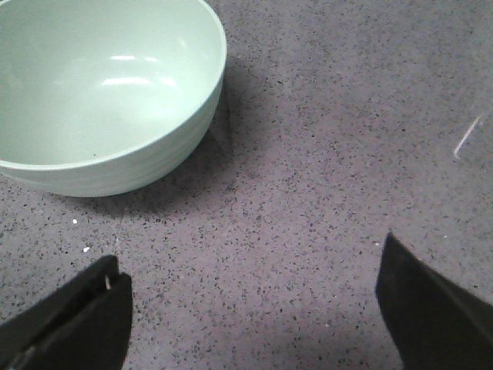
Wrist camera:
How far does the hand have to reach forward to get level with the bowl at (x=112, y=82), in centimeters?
26.3 cm

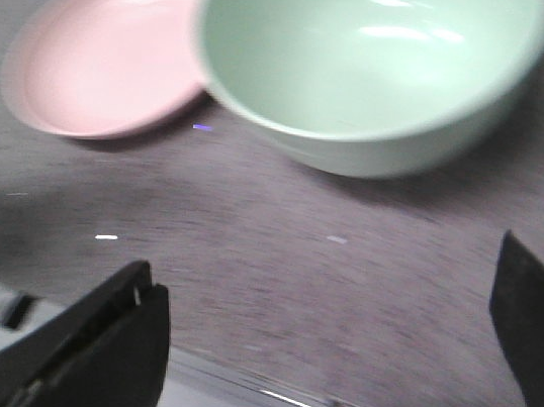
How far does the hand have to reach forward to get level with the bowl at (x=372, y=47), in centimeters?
27.2 cm

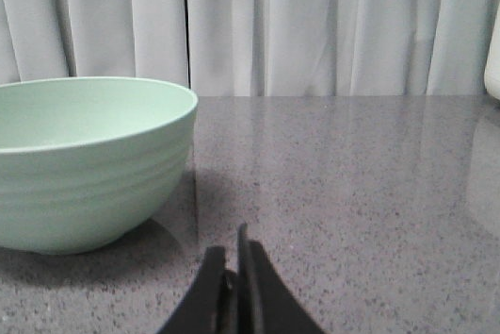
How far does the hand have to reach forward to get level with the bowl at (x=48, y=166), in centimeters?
12.9 cm

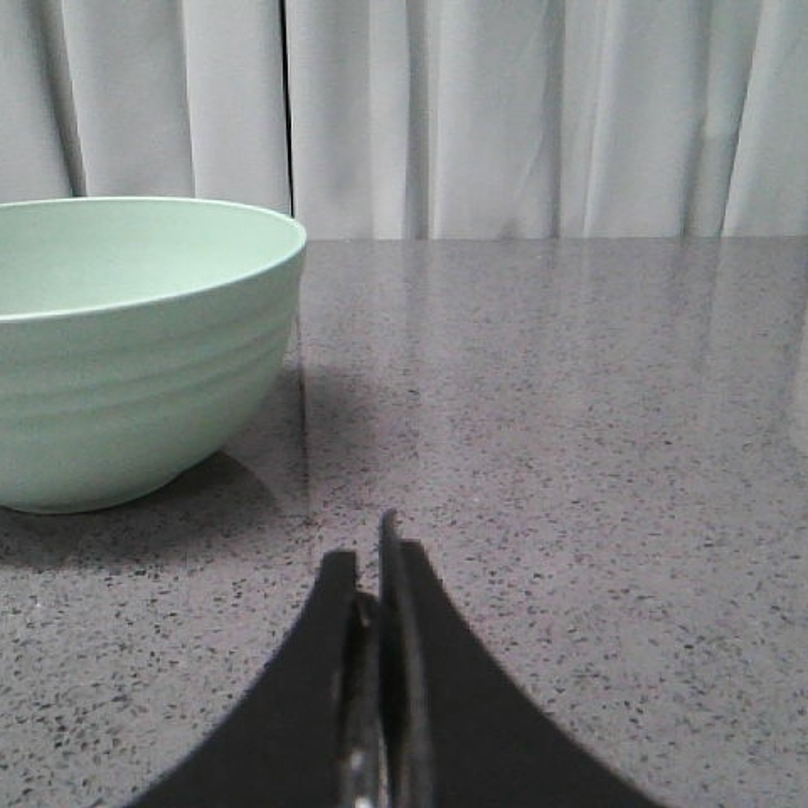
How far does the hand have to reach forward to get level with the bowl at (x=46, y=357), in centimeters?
13.1 cm

